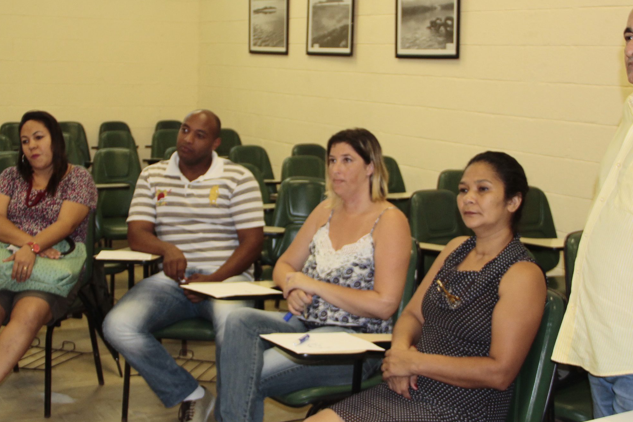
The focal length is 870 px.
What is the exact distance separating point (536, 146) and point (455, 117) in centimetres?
74

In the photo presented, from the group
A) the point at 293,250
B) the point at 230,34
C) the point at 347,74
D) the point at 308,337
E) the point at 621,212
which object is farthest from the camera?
the point at 230,34

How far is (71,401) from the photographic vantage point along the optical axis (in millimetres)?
3807

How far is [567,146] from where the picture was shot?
479 centimetres

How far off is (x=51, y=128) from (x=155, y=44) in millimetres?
5267

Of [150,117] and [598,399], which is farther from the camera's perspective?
[150,117]

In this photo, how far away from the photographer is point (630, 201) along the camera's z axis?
202cm

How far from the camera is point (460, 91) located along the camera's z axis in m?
5.52

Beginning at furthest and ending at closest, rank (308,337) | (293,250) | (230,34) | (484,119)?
(230,34)
(484,119)
(293,250)
(308,337)

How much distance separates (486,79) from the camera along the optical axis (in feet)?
17.5

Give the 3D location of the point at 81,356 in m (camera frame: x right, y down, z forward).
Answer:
(-1.21, 0.75, 4.44)

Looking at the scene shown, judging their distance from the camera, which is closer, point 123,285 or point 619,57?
point 619,57

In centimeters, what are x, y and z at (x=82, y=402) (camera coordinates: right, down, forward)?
(-104, 85, 381)

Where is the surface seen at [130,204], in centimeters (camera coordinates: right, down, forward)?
(-105, -4, 486)

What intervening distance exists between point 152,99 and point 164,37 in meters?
0.65

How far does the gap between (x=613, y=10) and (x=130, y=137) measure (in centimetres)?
476

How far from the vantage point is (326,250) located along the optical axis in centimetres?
301

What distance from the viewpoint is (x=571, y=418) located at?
8.70 ft

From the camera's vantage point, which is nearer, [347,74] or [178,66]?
[347,74]

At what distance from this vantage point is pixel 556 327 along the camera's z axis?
2253mm

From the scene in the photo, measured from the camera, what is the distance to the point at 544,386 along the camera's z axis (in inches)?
89.9

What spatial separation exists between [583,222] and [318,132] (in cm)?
278

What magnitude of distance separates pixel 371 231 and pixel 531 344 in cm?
82
